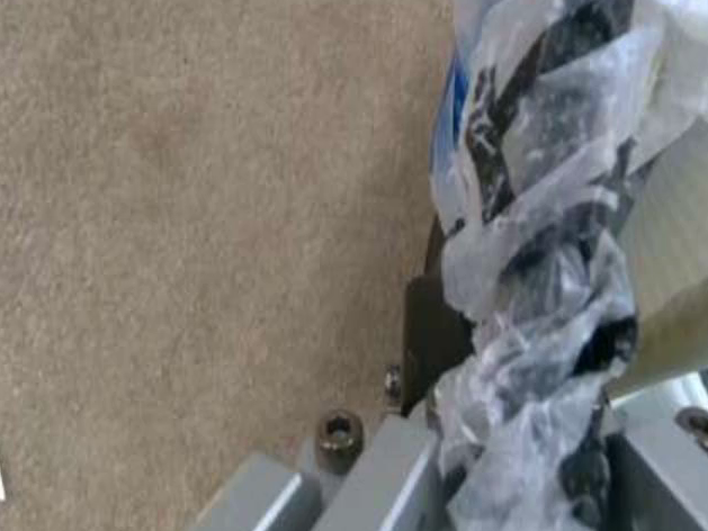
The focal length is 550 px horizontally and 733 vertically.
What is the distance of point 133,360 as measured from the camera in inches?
13.53

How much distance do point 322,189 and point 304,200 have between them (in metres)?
0.014

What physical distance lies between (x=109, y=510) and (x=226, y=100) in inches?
7.78

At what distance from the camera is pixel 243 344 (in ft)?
1.179

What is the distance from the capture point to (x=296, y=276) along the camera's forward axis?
1.215 ft

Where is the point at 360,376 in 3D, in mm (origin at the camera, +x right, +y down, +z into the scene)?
(6, 58, 381)

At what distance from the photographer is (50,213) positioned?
1.117 feet

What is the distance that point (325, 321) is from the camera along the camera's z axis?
37.5cm

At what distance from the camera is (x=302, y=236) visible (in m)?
0.372

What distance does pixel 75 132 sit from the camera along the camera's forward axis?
345 millimetres

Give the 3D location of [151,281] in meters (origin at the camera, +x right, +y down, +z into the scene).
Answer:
(-0.120, 0.007, 0.348)

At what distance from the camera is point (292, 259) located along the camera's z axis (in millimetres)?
370

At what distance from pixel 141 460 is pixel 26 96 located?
0.566 ft

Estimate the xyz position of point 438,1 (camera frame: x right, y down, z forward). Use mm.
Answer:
(64, -147, 401)

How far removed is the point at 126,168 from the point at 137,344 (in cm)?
8.0

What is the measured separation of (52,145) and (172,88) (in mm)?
71

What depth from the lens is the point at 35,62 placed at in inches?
13.51

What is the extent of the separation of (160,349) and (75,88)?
0.414 ft
